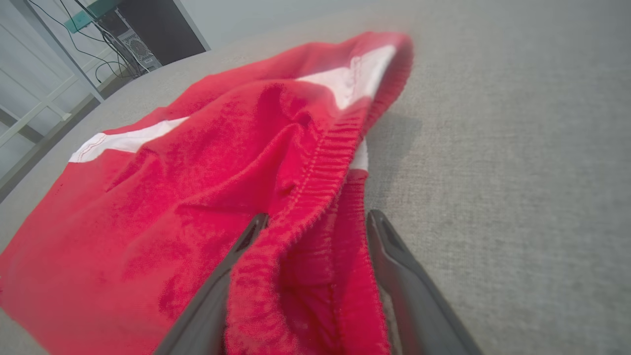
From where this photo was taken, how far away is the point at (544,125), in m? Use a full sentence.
Along the camera's viewing axis, the point at (544,125) is 0.095 meters out.
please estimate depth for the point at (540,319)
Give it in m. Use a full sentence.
The camera sees the point at (540,319) at a depth of 0.066 meters.
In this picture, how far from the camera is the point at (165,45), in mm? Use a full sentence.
The depth of the point at (165,45) is 1192 millimeters.
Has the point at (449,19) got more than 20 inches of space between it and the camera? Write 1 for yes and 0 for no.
0
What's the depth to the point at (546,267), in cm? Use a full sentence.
The distance from the camera to the point at (546,267) is 7.1 centimeters.
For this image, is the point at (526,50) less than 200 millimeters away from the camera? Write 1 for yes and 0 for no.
1
